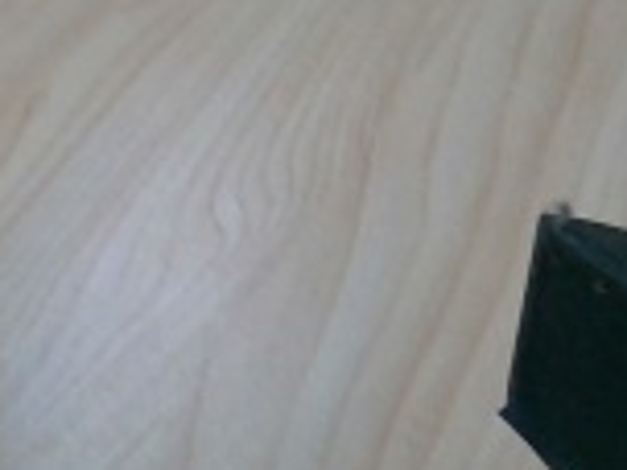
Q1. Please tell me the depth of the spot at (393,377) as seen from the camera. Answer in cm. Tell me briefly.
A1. Looking through the camera, the spot at (393,377) is about 21.7 cm away.

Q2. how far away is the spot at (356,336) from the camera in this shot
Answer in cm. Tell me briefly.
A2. Looking through the camera, the spot at (356,336) is about 22.3 cm away.

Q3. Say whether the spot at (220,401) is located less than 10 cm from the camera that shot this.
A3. Nope

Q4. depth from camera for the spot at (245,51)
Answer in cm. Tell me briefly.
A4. The spot at (245,51) sits 28.9 cm from the camera.

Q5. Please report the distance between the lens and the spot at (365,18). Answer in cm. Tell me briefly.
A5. The depth of the spot at (365,18) is 29.9 cm.

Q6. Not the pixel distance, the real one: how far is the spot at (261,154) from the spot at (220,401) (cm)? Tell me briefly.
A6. Straight-line distance, the spot at (261,154) to the spot at (220,401): 8.0 cm.

